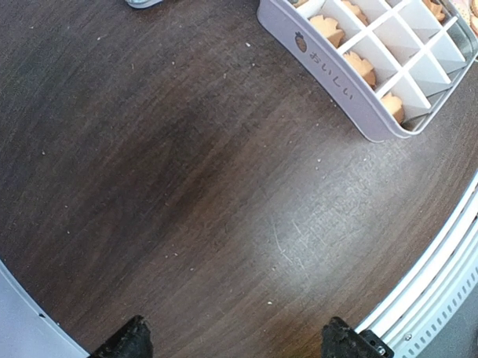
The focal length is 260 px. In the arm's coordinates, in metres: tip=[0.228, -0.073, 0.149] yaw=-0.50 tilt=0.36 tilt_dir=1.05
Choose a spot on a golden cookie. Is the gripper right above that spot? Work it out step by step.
Golden cookie: pixel (325, 25)
Spot straight below the gripper: (235, 245)
Error right in the picture ~ 0.078 m
Error up in the picture ~ 0.195 m
Picture right, in the arm's axes = (cos(yaw), sin(yaw)) = (cos(-0.50), sin(-0.50)) = (0.878, -0.479)
Picture up, in the arm's axes = (-sin(yaw), cos(yaw)) = (0.479, 0.878)
Move = error right * picture right + error up * picture up = 0.078 * (0.878, -0.479) + 0.195 * (0.479, 0.878) = (0.162, 0.134) m
Target = tip + move = (0.228, -0.073) + (0.162, 0.134) = (0.390, 0.061) m
Length of the move = sqrt(0.162**2 + 0.134**2) = 0.210 m
Lined up (within 0.02 m)? 0.210 >= 0.02, so no
